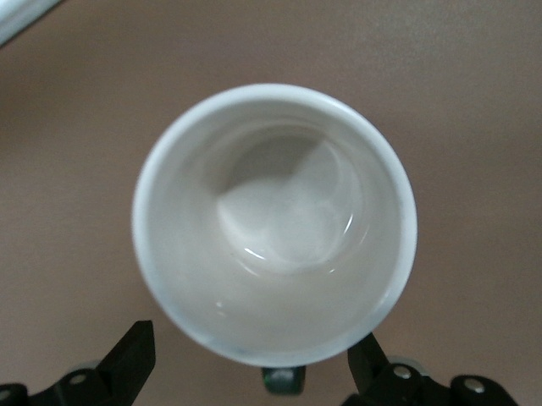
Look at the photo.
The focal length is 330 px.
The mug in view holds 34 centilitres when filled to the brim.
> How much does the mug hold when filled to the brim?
34 centilitres
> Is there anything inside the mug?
No, the mug looks empty.
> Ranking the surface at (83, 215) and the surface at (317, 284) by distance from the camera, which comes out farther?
the surface at (83, 215)
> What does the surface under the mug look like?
It is a plain, smooth brown surface.
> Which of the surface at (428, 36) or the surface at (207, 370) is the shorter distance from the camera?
the surface at (428, 36)
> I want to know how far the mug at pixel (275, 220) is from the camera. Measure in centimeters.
approx. 19.7 centimeters
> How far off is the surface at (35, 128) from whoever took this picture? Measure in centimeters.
approx. 21.3 centimeters
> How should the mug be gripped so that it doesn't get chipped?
Gently, by the handle or rim
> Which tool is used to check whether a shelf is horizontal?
A spirit level
